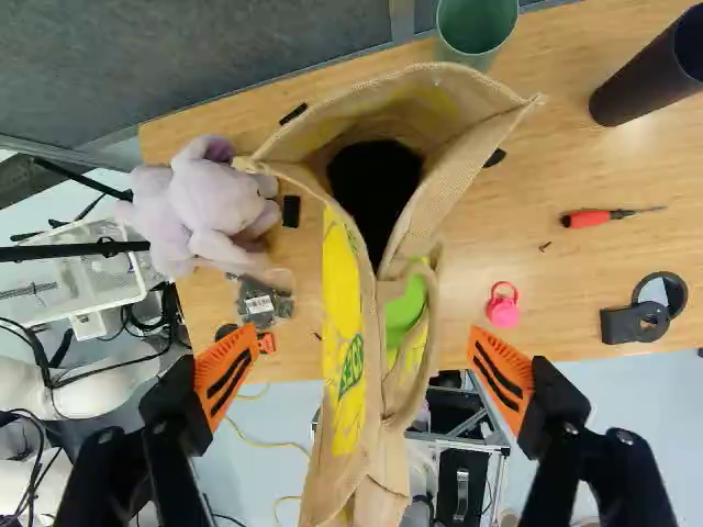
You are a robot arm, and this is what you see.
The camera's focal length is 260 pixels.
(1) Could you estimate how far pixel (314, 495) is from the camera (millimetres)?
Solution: Approximately 298 mm
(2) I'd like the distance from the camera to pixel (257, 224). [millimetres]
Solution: Approximately 508 mm
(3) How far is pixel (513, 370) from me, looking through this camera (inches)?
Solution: Approximately 5.0 in
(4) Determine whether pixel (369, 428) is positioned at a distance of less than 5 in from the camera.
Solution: Nope
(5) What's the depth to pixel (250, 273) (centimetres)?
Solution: Approximately 55.9 cm
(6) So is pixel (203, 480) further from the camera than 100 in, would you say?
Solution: Nope
